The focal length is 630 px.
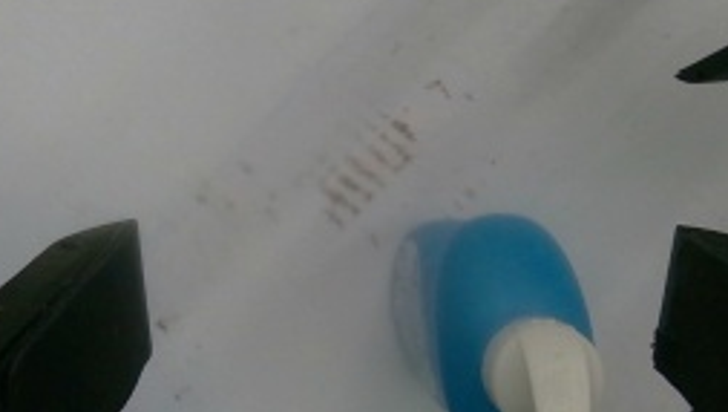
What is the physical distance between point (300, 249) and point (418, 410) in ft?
0.383

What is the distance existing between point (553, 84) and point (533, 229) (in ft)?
0.606

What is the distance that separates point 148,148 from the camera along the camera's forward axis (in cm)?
36.1

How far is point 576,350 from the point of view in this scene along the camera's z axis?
0.578ft

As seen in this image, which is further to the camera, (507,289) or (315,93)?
(315,93)

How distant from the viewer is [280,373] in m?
0.361

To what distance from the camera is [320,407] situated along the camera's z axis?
1.186 feet

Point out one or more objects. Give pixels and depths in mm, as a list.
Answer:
- bottle [499, 332]: 190 mm

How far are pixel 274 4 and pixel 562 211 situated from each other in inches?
8.28

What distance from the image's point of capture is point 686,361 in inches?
3.62

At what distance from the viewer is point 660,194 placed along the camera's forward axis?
37.9cm

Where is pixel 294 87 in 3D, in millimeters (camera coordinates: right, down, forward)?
(-41, -69, 368)

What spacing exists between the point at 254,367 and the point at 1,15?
256mm

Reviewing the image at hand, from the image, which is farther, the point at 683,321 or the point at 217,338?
the point at 217,338

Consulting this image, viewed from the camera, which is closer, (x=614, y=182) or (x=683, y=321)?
(x=683, y=321)

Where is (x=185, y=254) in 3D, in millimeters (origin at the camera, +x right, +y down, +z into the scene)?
(-104, 29, 360)

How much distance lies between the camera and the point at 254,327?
360 millimetres

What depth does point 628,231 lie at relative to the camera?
0.377 metres
